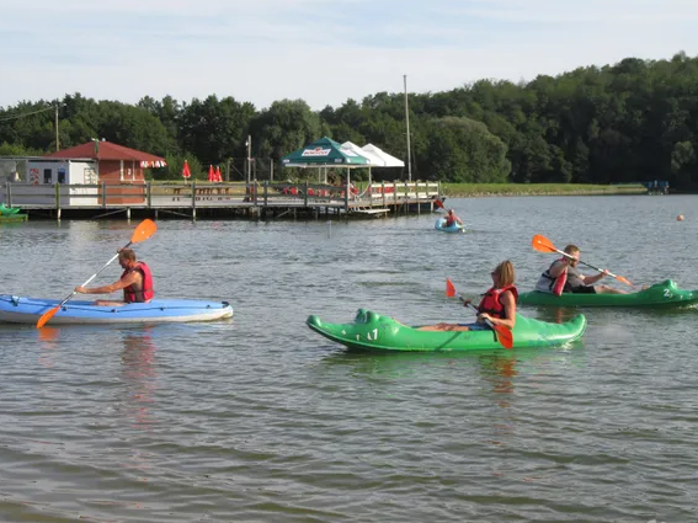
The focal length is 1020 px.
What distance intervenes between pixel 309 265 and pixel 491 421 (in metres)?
16.6

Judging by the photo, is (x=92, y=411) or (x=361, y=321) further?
(x=361, y=321)

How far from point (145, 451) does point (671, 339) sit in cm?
887

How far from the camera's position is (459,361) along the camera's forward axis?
42.4 ft

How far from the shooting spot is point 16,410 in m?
10.4

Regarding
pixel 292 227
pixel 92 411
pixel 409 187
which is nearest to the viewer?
pixel 92 411

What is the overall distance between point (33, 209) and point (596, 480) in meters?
38.8

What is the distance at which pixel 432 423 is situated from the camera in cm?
1002

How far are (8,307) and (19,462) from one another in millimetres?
6998

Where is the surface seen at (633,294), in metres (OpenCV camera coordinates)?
(4.93, 0.58, 17.64)

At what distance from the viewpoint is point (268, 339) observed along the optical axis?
1490cm

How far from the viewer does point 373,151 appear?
49.3 m

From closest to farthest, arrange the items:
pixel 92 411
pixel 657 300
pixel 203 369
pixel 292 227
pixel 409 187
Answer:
pixel 92 411, pixel 203 369, pixel 657 300, pixel 292 227, pixel 409 187

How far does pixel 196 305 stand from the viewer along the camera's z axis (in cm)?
1591

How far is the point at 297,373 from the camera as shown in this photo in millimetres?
12389

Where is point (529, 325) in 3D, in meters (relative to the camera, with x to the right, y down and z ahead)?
(2.43, 0.86, 13.68)

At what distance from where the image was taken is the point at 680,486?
321 inches

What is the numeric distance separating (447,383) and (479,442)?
93.8 inches

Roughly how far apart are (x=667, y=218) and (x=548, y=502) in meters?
51.5

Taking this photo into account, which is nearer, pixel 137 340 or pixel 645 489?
pixel 645 489

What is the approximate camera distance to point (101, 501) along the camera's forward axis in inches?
306

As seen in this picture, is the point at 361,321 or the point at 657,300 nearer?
the point at 361,321

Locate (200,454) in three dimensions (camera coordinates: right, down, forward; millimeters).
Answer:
(-1302, 1690, 8971)
